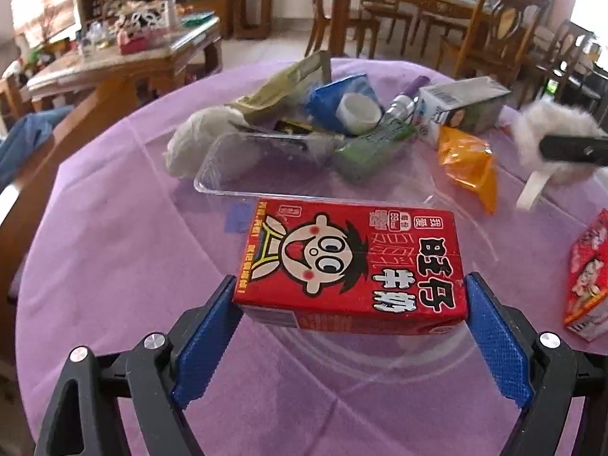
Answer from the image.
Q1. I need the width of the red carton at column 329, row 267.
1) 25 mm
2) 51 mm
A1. 2)

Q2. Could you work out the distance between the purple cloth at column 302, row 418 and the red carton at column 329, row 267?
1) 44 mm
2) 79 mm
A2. 2)

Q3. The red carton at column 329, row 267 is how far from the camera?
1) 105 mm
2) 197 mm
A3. 1)

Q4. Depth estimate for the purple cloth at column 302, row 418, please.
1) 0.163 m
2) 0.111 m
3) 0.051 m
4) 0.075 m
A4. 2)

